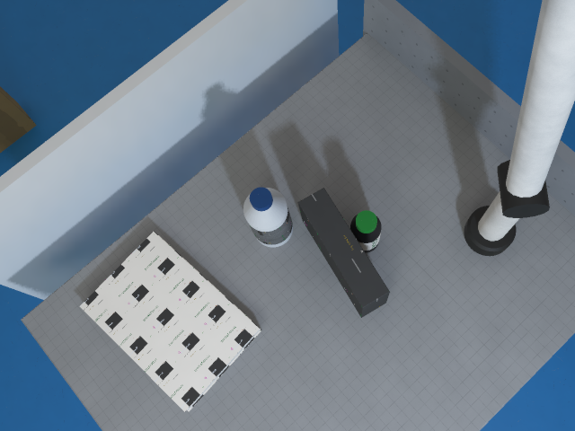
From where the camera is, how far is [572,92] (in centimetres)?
46.1

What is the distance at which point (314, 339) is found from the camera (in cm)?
88.1

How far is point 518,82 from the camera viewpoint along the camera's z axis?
6.534 ft

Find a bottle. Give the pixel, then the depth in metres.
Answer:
(367, 230), 0.826 metres

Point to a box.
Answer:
(343, 252)

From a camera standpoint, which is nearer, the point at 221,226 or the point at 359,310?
the point at 359,310

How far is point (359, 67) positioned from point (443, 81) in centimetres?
14.9

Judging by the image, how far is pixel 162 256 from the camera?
3.023ft

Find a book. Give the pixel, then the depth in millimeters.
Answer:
[171, 321], 889 millimeters

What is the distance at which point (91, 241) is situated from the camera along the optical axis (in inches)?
43.95

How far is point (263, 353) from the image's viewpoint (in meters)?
0.88

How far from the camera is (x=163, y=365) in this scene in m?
0.87

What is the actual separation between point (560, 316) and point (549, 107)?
0.48 meters

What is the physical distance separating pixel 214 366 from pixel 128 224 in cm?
41.5

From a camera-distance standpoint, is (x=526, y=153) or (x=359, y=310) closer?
(x=526, y=153)

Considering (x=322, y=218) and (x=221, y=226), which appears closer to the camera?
(x=322, y=218)

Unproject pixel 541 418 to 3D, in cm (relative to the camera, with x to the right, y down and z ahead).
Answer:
(71.7, 57.5, 166.5)

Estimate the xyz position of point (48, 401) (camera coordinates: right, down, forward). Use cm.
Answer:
(-70.7, 55.3, 182.1)

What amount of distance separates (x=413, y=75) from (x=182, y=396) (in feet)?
2.04

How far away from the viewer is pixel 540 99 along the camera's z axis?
0.47 metres
